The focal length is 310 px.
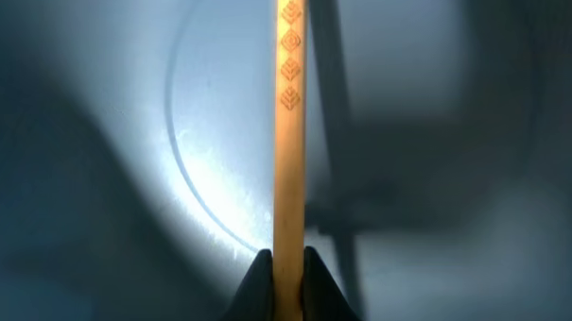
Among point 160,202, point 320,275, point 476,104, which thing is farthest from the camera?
point 160,202

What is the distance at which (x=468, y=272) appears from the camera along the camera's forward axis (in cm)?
10.5

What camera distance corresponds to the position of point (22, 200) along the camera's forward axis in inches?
3.39

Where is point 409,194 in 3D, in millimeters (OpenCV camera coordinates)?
(42, 11, 104)

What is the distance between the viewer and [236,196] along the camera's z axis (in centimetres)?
11.2

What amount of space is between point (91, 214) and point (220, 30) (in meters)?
0.07

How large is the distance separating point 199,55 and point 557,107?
0.11 m

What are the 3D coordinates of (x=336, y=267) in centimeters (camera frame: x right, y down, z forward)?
(1.8, 3.9, 11.3)

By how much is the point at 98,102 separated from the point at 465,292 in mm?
142

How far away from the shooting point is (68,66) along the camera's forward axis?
0.10m

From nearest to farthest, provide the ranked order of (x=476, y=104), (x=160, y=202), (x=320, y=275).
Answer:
(x=320, y=275) < (x=476, y=104) < (x=160, y=202)

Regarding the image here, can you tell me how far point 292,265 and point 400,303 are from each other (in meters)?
0.06

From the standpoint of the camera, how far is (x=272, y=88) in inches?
4.00

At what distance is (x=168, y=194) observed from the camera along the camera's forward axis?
11.6cm

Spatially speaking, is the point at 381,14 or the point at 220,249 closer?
the point at 381,14

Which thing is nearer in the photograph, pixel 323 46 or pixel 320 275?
pixel 320 275

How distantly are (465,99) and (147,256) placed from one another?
0.395ft

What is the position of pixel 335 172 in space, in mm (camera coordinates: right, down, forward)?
(17, 4, 105)

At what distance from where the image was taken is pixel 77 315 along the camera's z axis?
8.9 cm

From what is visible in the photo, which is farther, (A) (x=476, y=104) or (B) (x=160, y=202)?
(B) (x=160, y=202)

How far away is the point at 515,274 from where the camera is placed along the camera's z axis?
3.92 inches

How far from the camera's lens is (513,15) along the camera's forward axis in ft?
0.29
